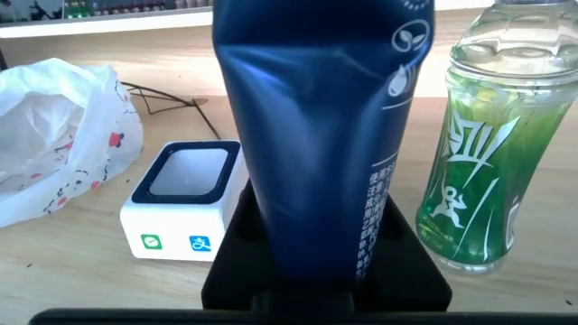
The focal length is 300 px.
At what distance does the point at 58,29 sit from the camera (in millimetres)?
543

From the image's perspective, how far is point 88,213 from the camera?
0.345m

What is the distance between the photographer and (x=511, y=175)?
0.611 feet

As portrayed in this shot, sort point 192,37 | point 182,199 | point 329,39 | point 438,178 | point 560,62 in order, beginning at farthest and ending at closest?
point 192,37
point 182,199
point 438,178
point 560,62
point 329,39

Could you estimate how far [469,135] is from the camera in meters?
0.183

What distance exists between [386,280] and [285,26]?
6.0cm

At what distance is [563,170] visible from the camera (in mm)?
332

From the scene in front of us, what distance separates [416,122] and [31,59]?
2.912 ft

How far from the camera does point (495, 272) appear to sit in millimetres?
242

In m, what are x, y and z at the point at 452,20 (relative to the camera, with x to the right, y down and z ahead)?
(0.250, -0.217, 0.447)

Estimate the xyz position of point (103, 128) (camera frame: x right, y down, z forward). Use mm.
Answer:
(-241, -45, 387)

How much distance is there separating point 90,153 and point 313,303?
1.248ft

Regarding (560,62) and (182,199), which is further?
(182,199)

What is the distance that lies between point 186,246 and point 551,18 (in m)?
0.287

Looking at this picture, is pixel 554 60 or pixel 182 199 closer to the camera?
pixel 554 60

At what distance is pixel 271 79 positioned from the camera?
0.152 ft

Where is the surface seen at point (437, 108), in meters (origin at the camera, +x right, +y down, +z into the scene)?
(0.246, -0.089, 0.486)

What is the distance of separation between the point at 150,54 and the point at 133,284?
21.00 inches

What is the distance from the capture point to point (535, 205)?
293mm

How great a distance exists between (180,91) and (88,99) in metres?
0.300

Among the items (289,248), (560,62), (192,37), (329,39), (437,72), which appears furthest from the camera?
(192,37)

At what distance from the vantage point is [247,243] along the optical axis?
0.080 metres

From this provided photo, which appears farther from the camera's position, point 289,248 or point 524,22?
point 524,22
